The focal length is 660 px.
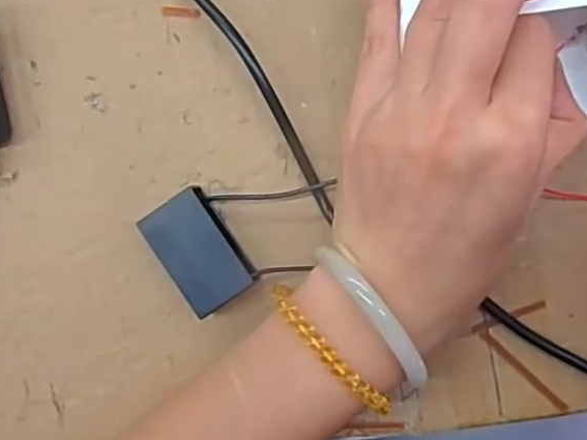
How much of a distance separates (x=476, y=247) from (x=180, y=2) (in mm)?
162

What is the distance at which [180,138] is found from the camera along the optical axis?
0.936 feet

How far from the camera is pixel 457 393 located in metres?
0.282

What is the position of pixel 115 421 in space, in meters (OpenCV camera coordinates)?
(-0.081, 0.092, 0.292)

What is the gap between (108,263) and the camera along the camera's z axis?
28.8 cm

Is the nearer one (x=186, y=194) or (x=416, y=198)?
(x=416, y=198)

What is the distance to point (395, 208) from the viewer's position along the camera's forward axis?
22.1 cm

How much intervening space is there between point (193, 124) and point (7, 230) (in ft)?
0.315

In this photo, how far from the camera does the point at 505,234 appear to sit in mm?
220

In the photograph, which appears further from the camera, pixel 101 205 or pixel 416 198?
pixel 101 205

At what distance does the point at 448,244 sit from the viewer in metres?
0.219

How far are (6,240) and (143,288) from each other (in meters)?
0.066

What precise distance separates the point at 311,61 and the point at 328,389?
0.136m

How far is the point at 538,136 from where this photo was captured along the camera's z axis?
20.5cm

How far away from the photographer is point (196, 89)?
0.284 meters

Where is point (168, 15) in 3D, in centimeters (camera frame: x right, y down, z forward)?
(-5.4, -8.7, 28.4)

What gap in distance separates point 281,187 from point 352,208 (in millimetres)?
53

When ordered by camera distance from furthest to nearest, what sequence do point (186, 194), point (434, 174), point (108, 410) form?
point (108, 410)
point (186, 194)
point (434, 174)

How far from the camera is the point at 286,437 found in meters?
0.238

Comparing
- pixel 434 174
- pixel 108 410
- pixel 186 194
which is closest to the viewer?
pixel 434 174

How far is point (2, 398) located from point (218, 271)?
4.81 inches

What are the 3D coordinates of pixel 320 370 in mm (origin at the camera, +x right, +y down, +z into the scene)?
(9, 54, 234)
